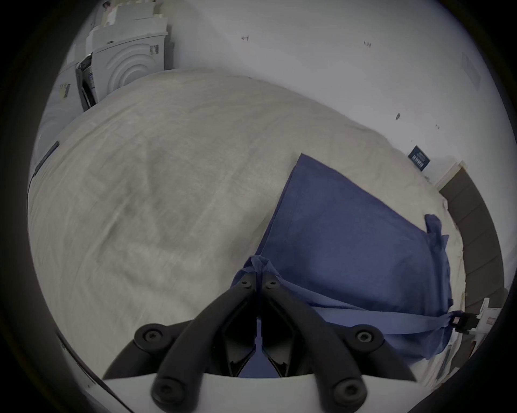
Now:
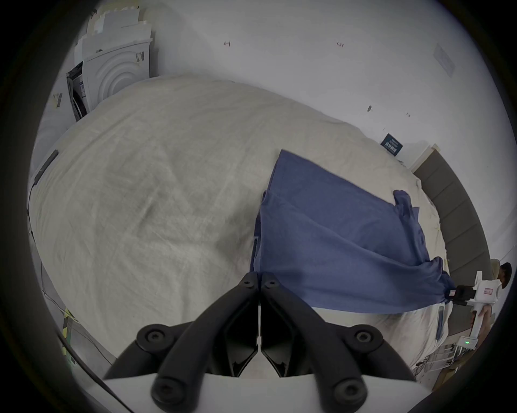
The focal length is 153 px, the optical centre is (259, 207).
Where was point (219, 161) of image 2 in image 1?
[211, 166]
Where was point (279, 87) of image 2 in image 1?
[300, 87]
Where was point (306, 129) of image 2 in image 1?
[331, 133]
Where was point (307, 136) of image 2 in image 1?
[332, 141]
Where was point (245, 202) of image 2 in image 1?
[237, 232]
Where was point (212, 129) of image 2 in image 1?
[211, 125]
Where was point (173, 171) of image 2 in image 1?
[150, 177]
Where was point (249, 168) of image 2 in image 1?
[251, 179]
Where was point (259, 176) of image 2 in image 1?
[264, 192]
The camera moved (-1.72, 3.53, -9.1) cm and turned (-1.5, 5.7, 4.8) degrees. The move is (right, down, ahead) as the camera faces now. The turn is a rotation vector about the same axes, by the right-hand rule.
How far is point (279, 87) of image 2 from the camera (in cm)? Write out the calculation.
Same point in image 1: (300, 87)
Lens distortion: too large to triangulate
Depth ≈ 75.7 cm
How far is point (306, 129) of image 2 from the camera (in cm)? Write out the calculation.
Same point in image 1: (331, 133)
Lens distortion: too large to triangulate
Depth ≈ 49.0 cm
